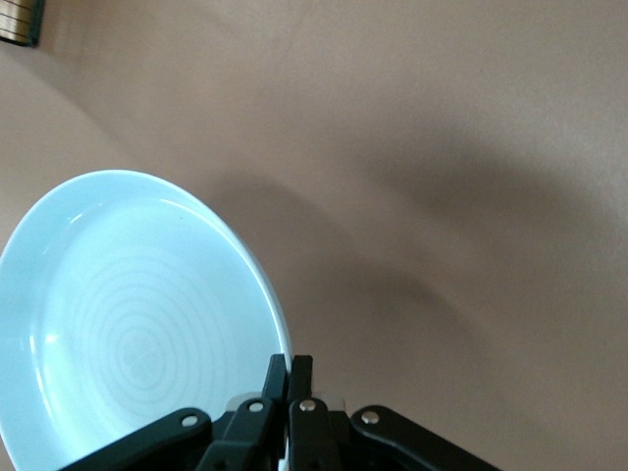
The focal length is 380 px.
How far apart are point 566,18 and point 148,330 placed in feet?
0.813

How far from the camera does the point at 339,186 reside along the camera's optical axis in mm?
245

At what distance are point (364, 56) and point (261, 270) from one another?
0.152 metres

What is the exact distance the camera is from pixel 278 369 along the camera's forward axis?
0.145 metres

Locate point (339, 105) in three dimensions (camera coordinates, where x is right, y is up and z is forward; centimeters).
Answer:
(1.4, 8.3, 23.9)

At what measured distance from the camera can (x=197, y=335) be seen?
17.0 centimetres

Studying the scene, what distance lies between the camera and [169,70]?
11.96 inches

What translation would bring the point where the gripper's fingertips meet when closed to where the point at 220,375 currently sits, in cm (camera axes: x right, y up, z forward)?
(-3.1, -0.1, 0.2)

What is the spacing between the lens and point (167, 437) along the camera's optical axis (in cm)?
10.1

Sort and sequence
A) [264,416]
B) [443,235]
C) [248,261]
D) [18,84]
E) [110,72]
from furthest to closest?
[18,84], [110,72], [443,235], [248,261], [264,416]

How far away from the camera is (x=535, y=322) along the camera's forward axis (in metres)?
0.201

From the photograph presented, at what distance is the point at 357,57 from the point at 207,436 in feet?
0.698

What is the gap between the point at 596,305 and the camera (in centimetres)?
18.7

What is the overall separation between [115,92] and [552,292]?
37.1 centimetres

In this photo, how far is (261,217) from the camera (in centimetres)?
27.8

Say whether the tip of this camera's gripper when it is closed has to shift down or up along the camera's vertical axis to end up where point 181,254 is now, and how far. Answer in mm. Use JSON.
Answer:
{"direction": "up", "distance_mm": 52}

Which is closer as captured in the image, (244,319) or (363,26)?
(244,319)

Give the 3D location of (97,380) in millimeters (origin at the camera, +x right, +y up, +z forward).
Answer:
(-111, -73, 192)

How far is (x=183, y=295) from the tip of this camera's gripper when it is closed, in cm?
6.0

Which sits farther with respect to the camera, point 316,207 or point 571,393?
point 316,207

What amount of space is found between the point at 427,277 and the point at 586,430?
11.1 centimetres

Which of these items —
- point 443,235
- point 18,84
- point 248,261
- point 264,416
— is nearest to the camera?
point 264,416

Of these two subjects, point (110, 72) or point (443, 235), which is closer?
point (443, 235)

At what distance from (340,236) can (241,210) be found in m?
0.083

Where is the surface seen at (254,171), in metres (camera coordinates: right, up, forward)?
(-0.045, 0.048, 0.276)

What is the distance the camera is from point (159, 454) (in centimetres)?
9.6

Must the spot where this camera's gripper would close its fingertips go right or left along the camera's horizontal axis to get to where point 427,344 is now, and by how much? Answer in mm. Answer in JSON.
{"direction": "right", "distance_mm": 78}
